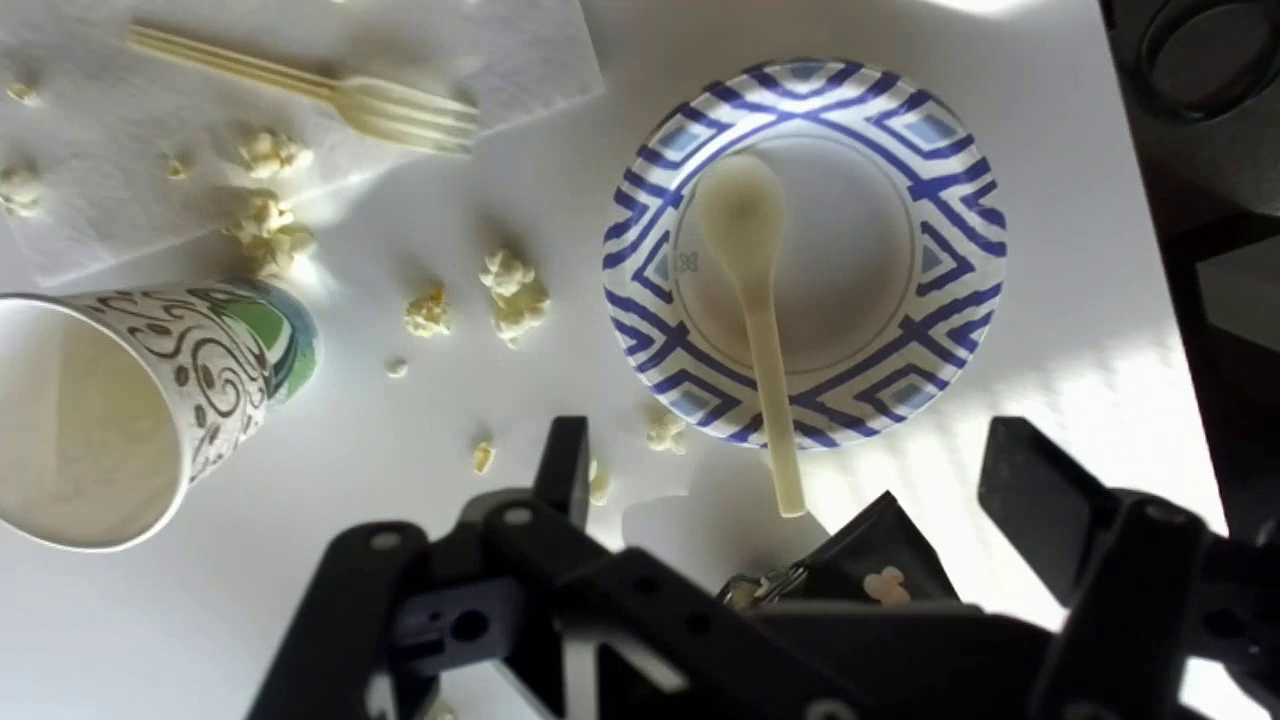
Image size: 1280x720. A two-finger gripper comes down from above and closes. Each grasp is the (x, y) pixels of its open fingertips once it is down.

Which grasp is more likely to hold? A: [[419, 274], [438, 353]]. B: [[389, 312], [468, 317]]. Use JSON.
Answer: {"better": "A", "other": "blocked"}

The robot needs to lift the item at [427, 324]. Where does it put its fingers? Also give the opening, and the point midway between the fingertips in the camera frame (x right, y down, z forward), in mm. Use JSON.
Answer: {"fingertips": [[427, 280], [430, 344]], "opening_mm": 29, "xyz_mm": [-96, -22, 325]}

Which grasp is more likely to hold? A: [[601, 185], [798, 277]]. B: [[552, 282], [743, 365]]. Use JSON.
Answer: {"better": "A", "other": "finger_hits_object"}

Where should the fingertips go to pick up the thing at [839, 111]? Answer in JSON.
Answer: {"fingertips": [[708, 306], [814, 242]]}

